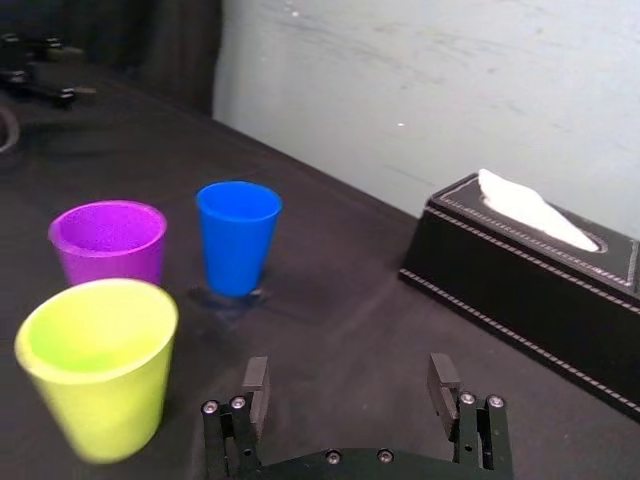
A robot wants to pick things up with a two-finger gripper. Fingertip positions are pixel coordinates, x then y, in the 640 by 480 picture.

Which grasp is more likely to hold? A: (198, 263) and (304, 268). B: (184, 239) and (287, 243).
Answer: B

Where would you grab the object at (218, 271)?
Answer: [[183, 224], [287, 235]]

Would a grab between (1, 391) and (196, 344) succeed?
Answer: Yes

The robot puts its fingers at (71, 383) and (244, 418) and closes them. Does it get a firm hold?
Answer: No

